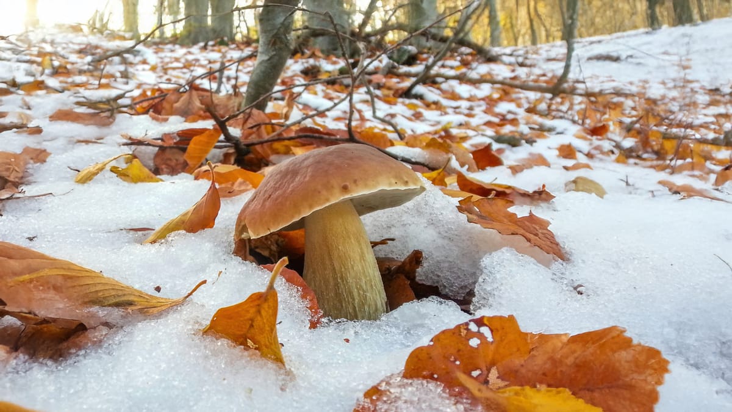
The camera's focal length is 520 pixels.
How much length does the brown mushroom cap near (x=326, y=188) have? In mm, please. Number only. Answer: 89
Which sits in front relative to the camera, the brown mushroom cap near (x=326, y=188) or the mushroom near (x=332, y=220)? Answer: brown mushroom cap
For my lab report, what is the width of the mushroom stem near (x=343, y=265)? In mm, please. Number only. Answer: 42
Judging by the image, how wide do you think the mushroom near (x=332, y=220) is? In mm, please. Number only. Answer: 94
